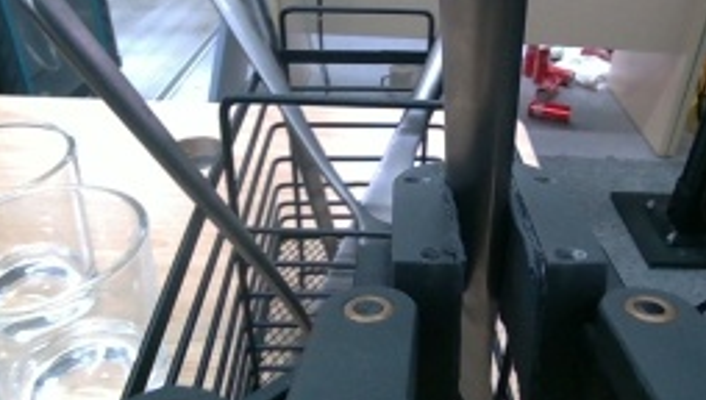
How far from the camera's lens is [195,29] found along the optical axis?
2.678 m

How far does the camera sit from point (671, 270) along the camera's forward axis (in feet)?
4.312

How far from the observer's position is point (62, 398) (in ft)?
0.753

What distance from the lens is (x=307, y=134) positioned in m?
0.241

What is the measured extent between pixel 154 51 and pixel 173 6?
0.585 meters

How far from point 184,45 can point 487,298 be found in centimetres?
259.1

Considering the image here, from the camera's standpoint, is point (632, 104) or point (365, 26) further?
point (632, 104)

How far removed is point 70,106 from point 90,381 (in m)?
0.342

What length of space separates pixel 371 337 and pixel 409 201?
0.029 m

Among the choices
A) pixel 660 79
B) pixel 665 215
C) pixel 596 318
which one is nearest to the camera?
pixel 596 318

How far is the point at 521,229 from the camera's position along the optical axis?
0.268ft

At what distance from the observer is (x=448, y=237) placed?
0.081 meters

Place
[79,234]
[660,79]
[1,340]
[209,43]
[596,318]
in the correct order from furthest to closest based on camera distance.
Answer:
1. [209,43]
2. [660,79]
3. [79,234]
4. [1,340]
5. [596,318]

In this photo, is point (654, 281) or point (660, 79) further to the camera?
point (660, 79)

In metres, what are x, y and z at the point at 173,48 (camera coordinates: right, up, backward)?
(-0.705, 0.607, -2.482)

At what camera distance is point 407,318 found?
0.227 feet

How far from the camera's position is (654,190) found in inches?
62.74

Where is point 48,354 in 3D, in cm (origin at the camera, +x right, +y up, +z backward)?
(-10.0, -5.1, -21.6)

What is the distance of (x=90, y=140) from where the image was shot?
1.520ft

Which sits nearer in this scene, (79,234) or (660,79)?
(79,234)

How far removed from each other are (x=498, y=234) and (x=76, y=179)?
0.785 ft

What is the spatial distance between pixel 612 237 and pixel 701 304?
26.5 cm

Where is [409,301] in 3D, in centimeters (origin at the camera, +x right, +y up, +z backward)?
(0.7, -1.2, -7.2)
